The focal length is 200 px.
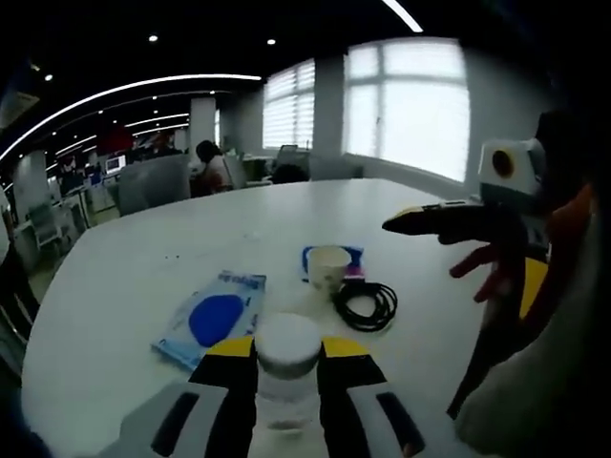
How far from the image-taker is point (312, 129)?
3.12m

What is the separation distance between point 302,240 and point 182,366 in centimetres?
40.5

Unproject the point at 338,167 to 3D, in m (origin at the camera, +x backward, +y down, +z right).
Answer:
(-2.785, -1.023, 0.564)

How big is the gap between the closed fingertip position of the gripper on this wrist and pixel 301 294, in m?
0.24

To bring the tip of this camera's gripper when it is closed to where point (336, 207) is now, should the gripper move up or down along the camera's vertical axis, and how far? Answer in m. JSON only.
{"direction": "up", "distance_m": 0.167}

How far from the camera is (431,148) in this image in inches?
65.90

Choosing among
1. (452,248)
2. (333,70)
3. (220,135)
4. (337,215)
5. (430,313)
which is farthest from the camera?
(220,135)

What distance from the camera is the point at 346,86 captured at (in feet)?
7.52

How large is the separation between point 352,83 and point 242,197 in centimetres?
259.3

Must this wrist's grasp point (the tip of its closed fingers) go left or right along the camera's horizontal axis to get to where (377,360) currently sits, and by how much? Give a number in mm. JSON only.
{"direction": "right", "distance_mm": 113}

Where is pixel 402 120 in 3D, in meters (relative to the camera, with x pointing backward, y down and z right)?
(-1.840, -1.358, 1.191)

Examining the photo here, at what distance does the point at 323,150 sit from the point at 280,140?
1.34m

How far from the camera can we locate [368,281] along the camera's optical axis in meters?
0.39

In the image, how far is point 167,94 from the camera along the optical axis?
3.00 meters

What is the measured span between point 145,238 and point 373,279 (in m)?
0.69

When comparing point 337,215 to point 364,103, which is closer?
point 337,215

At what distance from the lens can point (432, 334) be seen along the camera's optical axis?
258 mm

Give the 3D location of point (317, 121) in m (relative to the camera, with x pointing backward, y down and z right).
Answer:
(-2.965, -1.929, 0.297)

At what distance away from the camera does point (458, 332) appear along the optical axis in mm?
249

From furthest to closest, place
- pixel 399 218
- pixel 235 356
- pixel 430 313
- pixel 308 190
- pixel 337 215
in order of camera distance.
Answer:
1. pixel 308 190
2. pixel 337 215
3. pixel 430 313
4. pixel 399 218
5. pixel 235 356

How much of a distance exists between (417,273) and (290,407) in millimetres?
386

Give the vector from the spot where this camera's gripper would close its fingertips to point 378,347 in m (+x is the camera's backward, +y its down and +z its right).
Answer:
(-0.128, 0.112, 0.119)

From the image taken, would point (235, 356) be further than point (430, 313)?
No

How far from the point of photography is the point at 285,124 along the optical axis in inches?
143.74

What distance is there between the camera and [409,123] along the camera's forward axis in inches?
70.31

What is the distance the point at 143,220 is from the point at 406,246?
98.3 centimetres

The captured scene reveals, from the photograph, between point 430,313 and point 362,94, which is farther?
point 362,94
